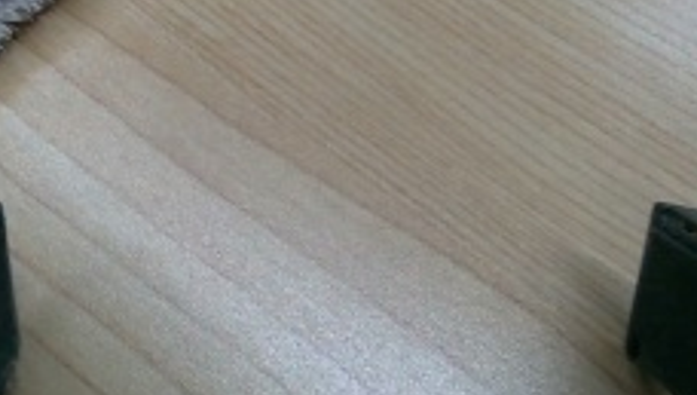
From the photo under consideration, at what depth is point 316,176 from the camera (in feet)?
0.374

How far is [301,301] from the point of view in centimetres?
10.5

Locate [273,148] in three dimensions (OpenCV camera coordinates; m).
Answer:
(-0.013, -0.009, 0.115)

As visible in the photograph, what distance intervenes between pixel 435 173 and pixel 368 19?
0.112 feet

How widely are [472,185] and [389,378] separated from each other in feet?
0.117

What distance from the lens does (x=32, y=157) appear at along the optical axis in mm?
110

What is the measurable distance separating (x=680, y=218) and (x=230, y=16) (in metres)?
0.084

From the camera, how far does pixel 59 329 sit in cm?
9.9

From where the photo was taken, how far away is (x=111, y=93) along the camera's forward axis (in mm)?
117

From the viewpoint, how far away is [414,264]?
0.109 meters

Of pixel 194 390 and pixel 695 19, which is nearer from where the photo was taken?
pixel 194 390

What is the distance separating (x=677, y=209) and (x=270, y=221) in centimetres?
5.8

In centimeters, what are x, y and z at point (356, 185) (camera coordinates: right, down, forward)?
(0.1, -0.2, 11.4)

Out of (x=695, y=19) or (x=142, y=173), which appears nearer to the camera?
(x=142, y=173)

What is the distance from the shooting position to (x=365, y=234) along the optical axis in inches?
4.35

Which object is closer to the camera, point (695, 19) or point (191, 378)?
point (191, 378)

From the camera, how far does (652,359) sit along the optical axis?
93 millimetres

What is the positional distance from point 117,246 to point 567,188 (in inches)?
2.98

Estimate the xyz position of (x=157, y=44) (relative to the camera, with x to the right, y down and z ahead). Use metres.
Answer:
(-0.036, -0.029, 0.122)

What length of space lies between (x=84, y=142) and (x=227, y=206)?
2.9 centimetres

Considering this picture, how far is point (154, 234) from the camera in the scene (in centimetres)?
10.7
